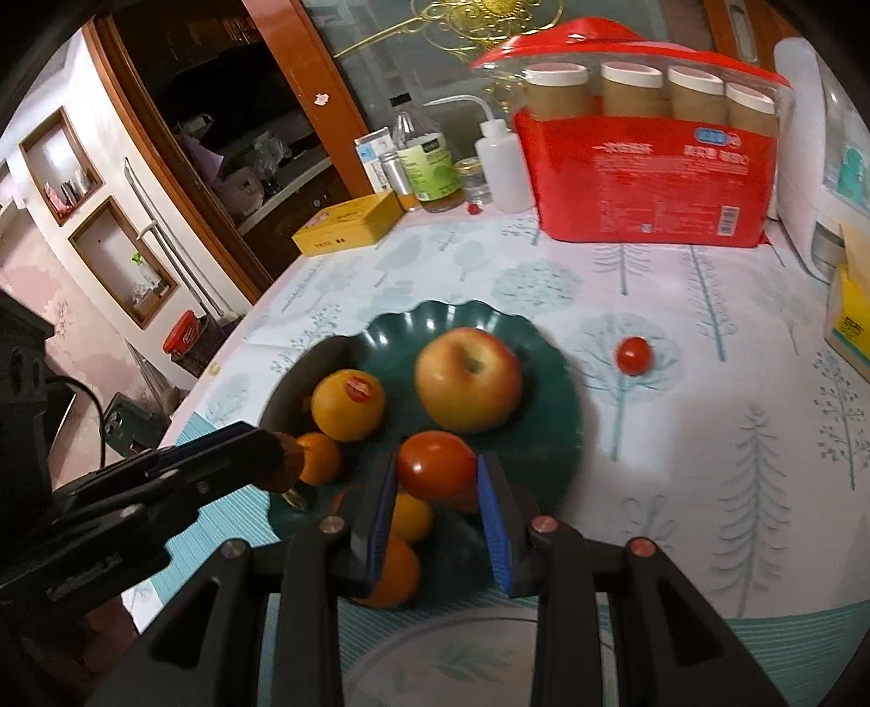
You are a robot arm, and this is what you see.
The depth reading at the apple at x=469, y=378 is 19 centimeters.
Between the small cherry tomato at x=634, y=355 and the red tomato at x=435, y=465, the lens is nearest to the red tomato.
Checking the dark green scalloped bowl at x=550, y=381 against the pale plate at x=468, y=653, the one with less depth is the pale plate.
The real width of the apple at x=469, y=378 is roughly 6 centimeters.
